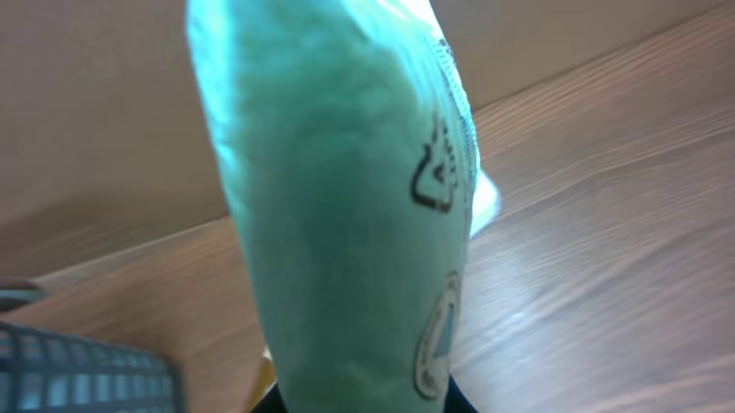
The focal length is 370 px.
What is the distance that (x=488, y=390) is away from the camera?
396 mm

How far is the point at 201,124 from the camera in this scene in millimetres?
400

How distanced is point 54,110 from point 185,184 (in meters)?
0.161

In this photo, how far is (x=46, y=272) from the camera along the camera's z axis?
21.77 inches

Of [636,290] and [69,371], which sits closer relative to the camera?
[69,371]

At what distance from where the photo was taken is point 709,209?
41.2 cm

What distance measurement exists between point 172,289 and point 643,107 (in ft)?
2.232

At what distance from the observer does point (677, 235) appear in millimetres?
410

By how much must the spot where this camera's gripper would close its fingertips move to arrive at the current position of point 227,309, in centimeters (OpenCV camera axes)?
(-18.9, 10.4, 40.5)

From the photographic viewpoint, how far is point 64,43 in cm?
28.6

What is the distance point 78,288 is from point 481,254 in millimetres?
602

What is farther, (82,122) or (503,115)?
(503,115)

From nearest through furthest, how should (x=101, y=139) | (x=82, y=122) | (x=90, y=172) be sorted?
(x=82, y=122) < (x=101, y=139) < (x=90, y=172)

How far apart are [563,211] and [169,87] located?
0.449 m

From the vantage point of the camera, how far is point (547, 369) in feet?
1.282

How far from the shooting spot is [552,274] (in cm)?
42.4

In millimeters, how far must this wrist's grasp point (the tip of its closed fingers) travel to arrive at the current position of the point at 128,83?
351

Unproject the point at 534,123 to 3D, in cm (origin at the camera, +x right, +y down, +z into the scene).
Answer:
(22.2, -11.3, 49.9)

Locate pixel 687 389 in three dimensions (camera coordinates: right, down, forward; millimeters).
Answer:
(309, 177, 358)

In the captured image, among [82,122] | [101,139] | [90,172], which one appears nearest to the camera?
[82,122]

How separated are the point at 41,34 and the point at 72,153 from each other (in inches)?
5.67

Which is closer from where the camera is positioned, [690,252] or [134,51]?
[134,51]

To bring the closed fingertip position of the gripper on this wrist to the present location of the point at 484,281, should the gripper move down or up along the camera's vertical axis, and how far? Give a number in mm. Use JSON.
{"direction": "down", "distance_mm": 54}

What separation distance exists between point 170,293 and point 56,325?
0.637ft

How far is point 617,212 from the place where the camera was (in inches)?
17.02

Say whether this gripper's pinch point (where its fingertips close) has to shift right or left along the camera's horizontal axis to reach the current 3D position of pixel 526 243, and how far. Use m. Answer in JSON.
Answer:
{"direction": "right", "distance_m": 0.189}

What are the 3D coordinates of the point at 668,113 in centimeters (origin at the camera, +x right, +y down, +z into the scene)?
(37.6, -11.8, 46.2)
